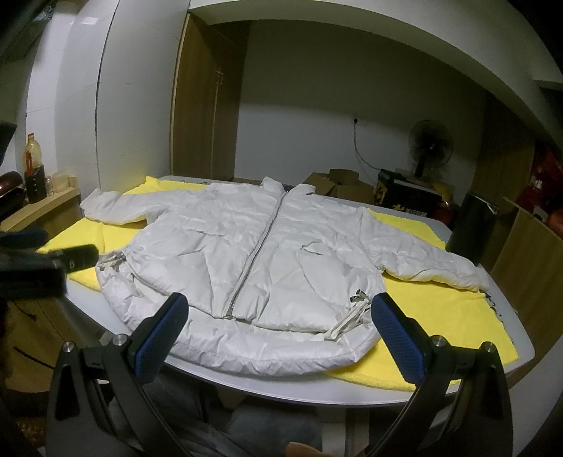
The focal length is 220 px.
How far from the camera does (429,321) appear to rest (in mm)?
314

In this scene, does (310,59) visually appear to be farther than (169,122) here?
Yes

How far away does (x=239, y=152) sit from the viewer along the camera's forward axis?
2.017 meters

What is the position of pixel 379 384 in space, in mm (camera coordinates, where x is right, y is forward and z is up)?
(135, 216, -203)

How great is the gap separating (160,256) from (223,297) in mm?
142

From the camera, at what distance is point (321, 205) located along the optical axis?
0.694 metres

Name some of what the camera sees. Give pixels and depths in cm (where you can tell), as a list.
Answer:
- table (519,335)
- hem drawcord (348,316): 26.6 cm
- bottle (33,165)
- fan (429,144): 139.5 cm
- zipper (255,253): 43.4 cm
- yellow cloth (429,302): 35.8 cm

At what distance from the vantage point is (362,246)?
0.504 m

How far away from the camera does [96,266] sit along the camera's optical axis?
0.266 metres

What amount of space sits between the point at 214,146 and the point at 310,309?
156.0 cm

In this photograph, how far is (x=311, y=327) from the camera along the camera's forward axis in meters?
0.273

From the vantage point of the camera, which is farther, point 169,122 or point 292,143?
point 292,143

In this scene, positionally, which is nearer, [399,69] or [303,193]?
[303,193]

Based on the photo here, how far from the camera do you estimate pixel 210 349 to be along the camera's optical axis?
0.227 metres

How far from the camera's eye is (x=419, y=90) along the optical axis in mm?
1395

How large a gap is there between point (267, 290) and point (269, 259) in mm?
87

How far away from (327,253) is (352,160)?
169.2cm

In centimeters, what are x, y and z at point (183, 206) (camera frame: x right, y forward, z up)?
(-27.4, 56.8, 7.7)
